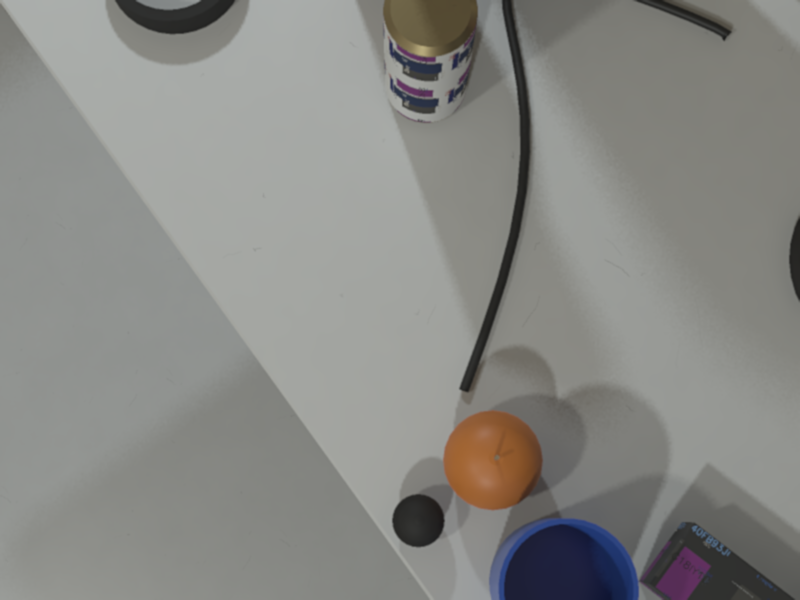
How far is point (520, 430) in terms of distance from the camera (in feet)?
2.597

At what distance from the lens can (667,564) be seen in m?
0.788

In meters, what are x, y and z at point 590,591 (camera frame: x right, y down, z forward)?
(0.116, 0.178, 0.818)

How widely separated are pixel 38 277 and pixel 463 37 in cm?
85.2

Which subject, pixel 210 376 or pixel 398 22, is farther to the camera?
pixel 210 376

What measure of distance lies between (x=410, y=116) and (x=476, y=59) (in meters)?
0.062

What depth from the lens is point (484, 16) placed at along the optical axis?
0.882 m

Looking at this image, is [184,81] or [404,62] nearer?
[404,62]

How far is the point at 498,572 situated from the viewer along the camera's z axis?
758mm

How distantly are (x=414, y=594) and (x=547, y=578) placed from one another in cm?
61.3

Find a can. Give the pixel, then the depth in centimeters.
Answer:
[428,55], 74.1 centimeters

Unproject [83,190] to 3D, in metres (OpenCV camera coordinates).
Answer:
(-0.350, -0.121, 1.482)

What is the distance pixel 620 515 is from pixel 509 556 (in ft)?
0.366

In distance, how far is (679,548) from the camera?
0.790m

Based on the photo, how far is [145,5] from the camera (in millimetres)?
858

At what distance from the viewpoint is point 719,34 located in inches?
34.47

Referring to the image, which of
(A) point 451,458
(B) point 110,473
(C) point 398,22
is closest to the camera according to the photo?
(C) point 398,22

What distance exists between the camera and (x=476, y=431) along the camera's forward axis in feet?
2.585
